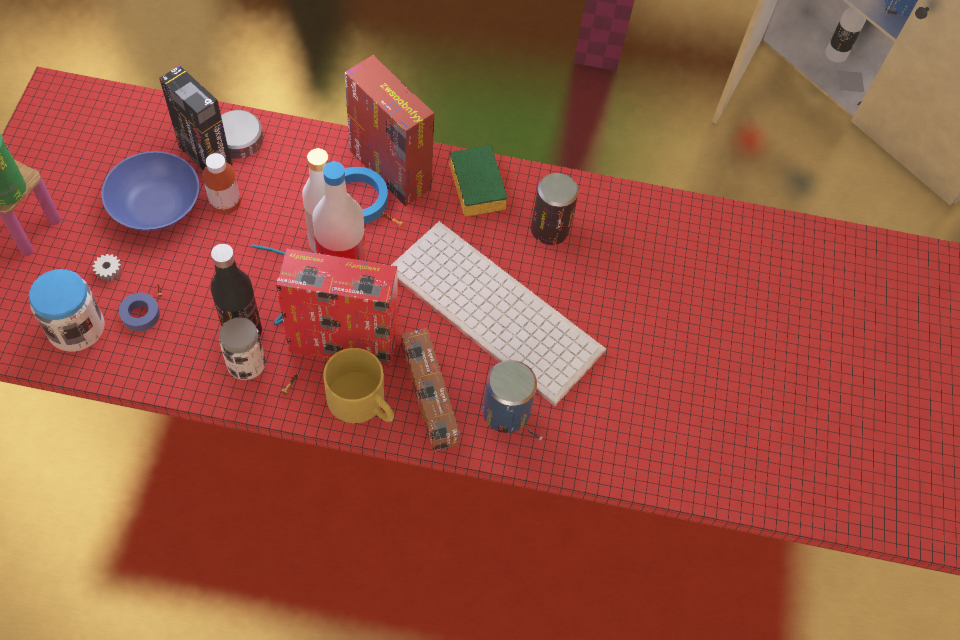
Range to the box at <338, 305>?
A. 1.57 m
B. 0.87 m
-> A.
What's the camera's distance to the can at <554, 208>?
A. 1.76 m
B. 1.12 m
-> A.
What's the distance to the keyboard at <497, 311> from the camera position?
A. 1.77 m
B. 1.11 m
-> A.
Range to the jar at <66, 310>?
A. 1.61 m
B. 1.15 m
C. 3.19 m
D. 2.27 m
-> A.
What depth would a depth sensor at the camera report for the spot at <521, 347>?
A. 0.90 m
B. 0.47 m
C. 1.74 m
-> C.
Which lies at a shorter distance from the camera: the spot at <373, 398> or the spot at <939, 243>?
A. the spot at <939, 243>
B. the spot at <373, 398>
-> B.
